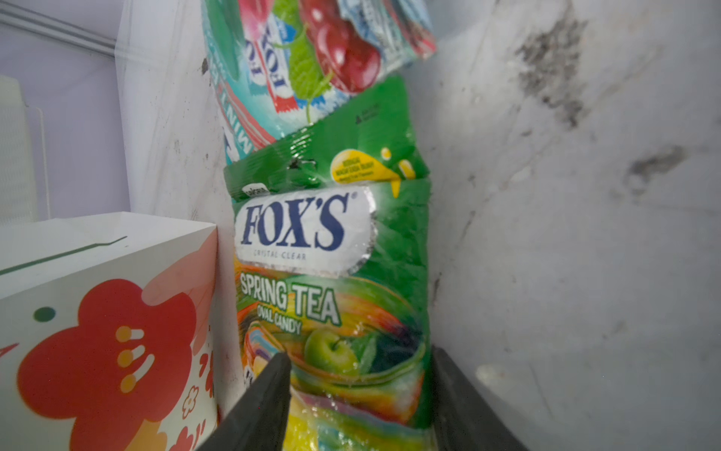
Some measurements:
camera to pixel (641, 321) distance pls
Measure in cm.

approx. 6.1 cm

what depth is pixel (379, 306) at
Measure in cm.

approx. 8.1 cm

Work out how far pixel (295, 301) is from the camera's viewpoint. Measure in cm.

approx. 10.1 cm

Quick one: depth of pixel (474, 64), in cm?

approx. 8.2 cm

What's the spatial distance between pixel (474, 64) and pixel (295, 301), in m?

approx. 0.102 m

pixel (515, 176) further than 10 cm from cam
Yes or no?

no

